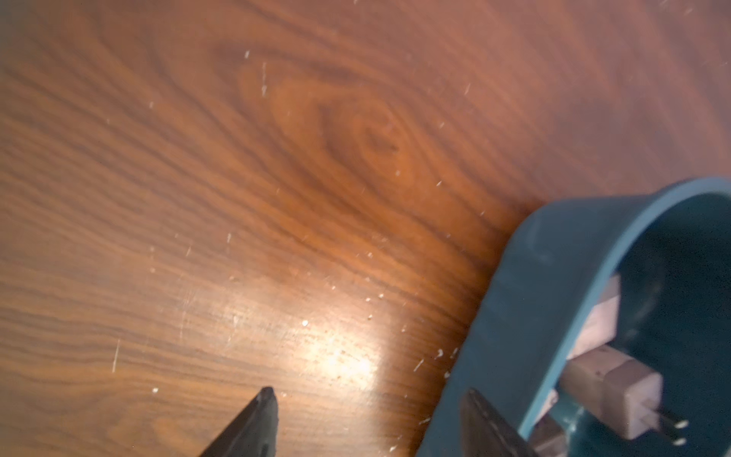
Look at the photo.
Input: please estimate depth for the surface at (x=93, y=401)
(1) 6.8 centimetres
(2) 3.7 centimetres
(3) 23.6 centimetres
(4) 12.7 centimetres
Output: 4
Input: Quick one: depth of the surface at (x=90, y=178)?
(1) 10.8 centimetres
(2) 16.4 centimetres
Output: 1
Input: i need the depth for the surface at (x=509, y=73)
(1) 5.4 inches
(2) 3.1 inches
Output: 1
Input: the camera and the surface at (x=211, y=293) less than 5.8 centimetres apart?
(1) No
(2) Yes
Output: 1
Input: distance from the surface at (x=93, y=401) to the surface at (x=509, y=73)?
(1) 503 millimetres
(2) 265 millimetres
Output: 2
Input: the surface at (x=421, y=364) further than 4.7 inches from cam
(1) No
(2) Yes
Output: 2
